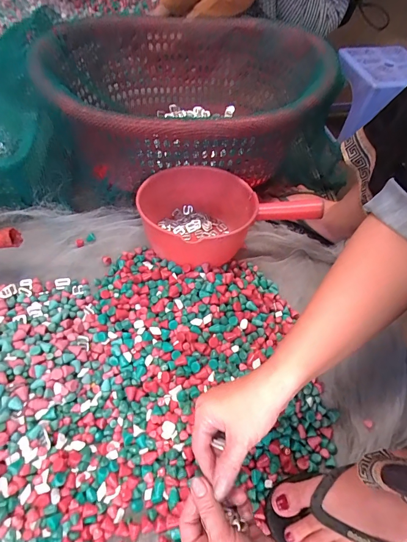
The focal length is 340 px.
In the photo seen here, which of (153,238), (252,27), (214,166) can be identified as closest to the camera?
(153,238)

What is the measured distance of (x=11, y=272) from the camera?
21.84 inches

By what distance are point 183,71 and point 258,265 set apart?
0.518 metres

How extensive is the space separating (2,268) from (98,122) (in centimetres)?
28.2

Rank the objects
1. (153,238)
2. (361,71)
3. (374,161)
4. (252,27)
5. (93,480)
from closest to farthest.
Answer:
(93,480) < (374,161) < (153,238) < (252,27) < (361,71)

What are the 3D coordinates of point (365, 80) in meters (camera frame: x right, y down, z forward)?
(0.417, -0.490, 0.878)

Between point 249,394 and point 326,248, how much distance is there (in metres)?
0.366

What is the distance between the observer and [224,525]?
29.3 centimetres

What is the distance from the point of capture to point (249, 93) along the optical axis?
79.9 cm

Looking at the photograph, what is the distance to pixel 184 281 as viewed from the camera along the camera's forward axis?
1.735 feet

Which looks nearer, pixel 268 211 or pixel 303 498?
pixel 303 498

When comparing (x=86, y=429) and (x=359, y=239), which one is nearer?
(x=359, y=239)

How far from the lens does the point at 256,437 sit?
305 mm

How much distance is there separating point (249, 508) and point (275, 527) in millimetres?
105

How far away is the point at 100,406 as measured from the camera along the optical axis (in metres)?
0.451

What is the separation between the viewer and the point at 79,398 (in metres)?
0.451

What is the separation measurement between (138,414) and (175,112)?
66.5 centimetres

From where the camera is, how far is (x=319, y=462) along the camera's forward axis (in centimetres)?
43.3

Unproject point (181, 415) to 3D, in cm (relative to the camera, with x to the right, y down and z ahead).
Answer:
(-2.9, 19.1, 45.0)

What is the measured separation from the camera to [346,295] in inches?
12.17

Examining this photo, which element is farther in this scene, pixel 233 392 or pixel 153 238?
pixel 153 238

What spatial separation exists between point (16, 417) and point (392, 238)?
1.465ft

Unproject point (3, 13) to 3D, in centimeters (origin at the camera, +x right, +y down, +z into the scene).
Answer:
(-52.5, -67.5, 89.5)
